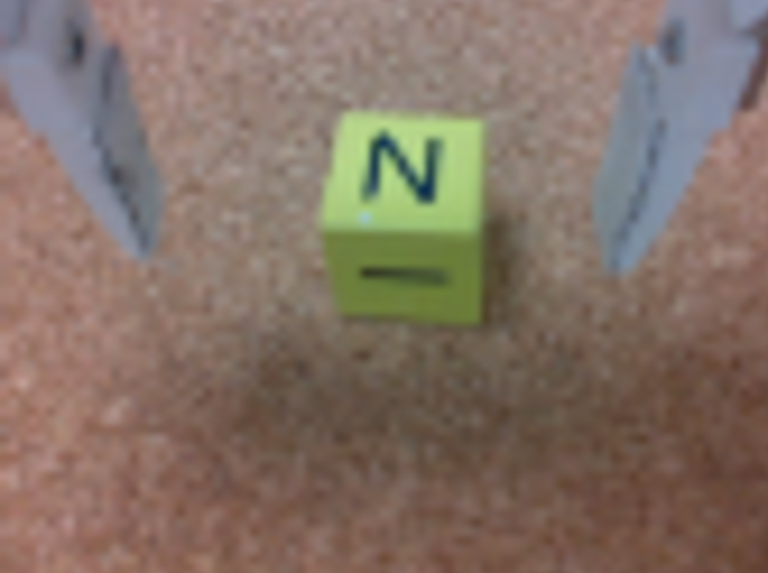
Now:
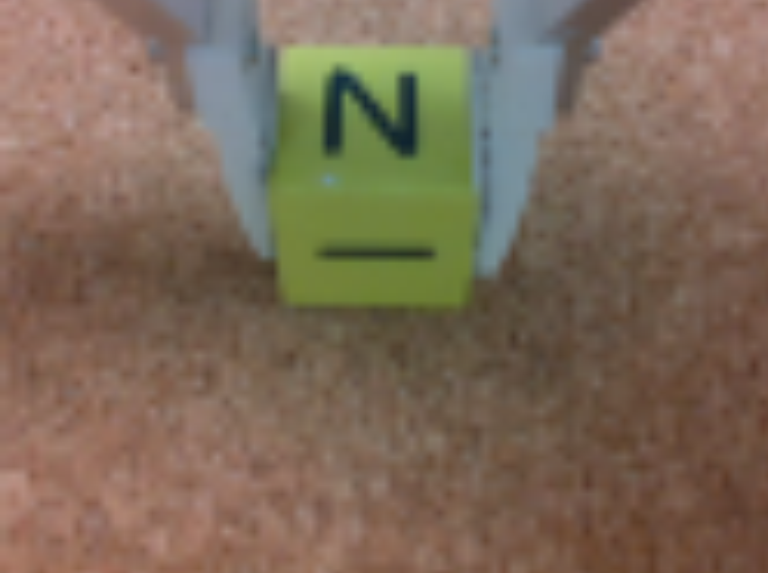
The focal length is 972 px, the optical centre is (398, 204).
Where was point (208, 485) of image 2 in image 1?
[303, 448]
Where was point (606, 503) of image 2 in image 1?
[608, 467]
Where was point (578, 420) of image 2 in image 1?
[590, 403]
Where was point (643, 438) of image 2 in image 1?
[642, 418]
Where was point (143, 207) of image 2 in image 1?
[253, 236]
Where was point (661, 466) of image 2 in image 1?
[655, 440]
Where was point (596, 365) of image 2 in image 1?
[608, 360]
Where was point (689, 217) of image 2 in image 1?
[693, 240]
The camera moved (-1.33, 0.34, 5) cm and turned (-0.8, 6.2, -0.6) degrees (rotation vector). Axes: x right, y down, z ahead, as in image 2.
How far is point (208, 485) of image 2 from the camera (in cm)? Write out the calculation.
In image 1: (303, 448)
Lens distortion: small
Corrected for the turn = (303, 448) rotated by (0.8, -6.2, 0.6) degrees = (193, 436)
Parallax in y = 436 - 485 = -49 px
Pixels from centre = 436 - 204 = 232 px
Depth = (focal length * move down - pixels from centre * move ahead) / parallax = (972 * 0.34 - 232 * 5) / (-49) = (330.48 - 1160) / (-49) = -829.52 / (-49) = 16.9 cm
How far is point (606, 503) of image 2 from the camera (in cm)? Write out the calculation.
In image 1: (608, 467)
Lens distortion: small
Corrected for the turn = (608, 467) rotated by (0.8, -6.2, 0.6) degrees = (497, 450)
Parallax in x = 497 - 606 = -109 px
Pixels from centre = 497 - 398 = 99 px
Depth = (focal length * move right - pixels from centre * move ahead) / parallax = (972 * (-1.33) - 99 * 5) / (-109) = (-1292.76 - 495) / (-109) = -1787.76 / (-109) = 16.4 cm
